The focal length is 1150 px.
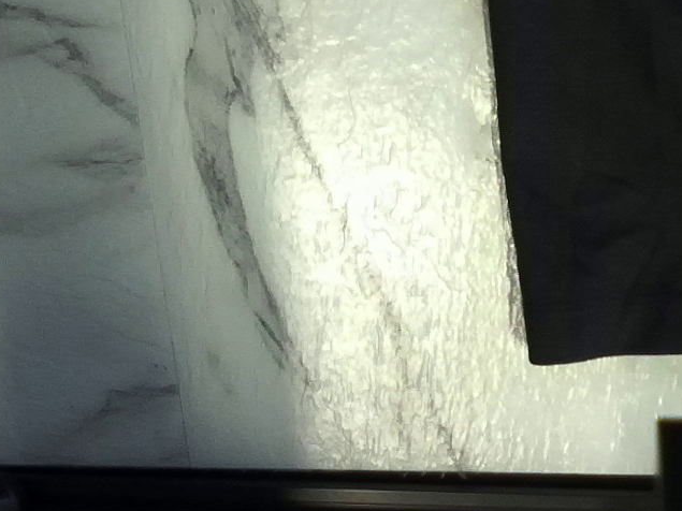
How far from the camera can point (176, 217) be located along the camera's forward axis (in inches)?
20.67

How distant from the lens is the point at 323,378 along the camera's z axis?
1.720 feet

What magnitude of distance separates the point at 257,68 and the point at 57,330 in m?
0.151

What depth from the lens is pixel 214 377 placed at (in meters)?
0.539

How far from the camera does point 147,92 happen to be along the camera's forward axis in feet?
1.689

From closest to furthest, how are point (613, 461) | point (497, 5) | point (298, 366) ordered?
point (497, 5) → point (613, 461) → point (298, 366)

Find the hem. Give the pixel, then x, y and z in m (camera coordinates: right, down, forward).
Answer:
(634, 346), at (0.118, 0.036, 0.471)

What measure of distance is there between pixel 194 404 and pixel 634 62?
244mm

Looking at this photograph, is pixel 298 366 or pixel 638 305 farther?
pixel 298 366

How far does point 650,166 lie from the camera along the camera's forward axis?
45.4 cm

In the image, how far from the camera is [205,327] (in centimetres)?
53.4

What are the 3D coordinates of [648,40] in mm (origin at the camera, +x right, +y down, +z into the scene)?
(115, -82, 443)

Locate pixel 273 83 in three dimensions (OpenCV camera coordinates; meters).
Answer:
(-0.025, -0.068, 0.498)

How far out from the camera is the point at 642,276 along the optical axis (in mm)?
463

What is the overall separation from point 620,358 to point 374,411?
0.111m

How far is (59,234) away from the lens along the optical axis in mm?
542

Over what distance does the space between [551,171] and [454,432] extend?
0.125m

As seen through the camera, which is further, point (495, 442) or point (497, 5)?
point (495, 442)
